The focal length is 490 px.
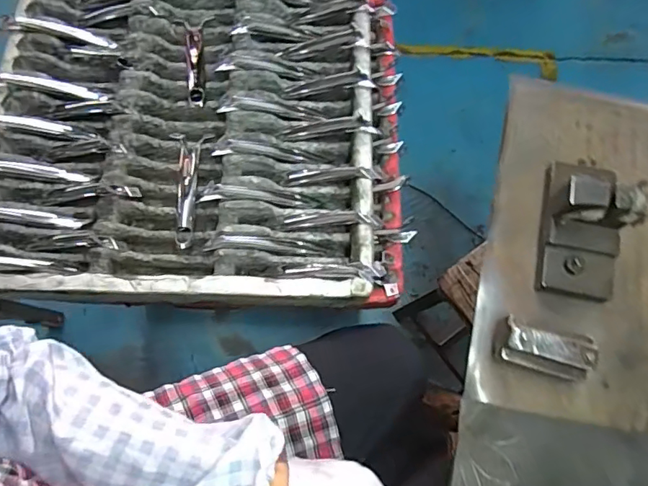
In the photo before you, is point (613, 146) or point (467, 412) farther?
point (613, 146)

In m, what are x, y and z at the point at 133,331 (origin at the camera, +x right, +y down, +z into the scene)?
(-0.465, 0.214, 1.187)

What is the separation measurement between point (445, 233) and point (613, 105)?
0.796 metres

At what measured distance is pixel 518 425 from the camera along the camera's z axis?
0.454 metres

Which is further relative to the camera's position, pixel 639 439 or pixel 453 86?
pixel 453 86

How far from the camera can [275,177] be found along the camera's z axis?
2.261 feet

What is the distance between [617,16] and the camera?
166.7 centimetres

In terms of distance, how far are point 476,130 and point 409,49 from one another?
31.1 cm

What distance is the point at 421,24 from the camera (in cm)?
174.8

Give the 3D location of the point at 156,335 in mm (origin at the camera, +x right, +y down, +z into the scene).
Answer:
(-409, 224, 1185)

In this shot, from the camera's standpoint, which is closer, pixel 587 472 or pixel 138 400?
pixel 138 400

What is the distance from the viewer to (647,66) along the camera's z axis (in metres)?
1.457

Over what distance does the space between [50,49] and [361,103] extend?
491mm

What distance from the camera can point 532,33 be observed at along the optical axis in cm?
170.2

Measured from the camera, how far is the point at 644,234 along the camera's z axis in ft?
1.648

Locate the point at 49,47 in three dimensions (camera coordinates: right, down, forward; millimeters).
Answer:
(-426, -302, 736)

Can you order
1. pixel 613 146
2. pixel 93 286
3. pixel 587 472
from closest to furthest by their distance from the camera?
pixel 587 472 < pixel 613 146 < pixel 93 286

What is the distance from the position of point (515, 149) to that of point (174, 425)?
1.390 ft

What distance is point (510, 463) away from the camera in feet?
1.460

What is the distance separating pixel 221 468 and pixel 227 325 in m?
0.811

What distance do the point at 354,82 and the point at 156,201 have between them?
0.330m

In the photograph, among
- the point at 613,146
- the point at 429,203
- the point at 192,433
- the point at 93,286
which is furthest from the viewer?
the point at 429,203

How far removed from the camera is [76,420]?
0.366 meters
